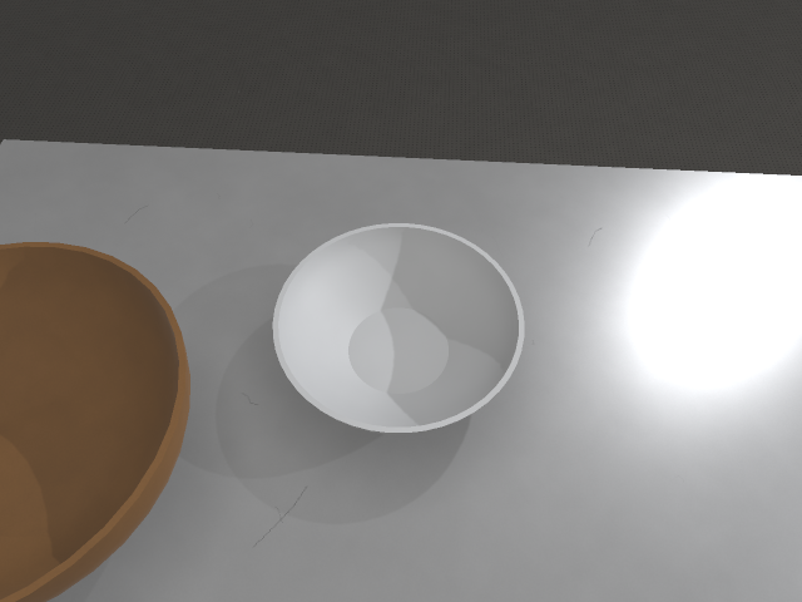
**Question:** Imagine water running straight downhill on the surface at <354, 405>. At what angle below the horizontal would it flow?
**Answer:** 39 degrees

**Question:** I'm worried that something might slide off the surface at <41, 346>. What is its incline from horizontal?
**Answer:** 46 degrees

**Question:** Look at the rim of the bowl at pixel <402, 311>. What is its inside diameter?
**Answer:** 12.3 cm

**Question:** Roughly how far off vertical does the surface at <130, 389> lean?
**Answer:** 51 degrees

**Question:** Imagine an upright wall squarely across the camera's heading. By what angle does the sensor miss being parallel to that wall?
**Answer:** 54 degrees

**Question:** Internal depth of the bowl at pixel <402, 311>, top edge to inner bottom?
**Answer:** 3.2 cm

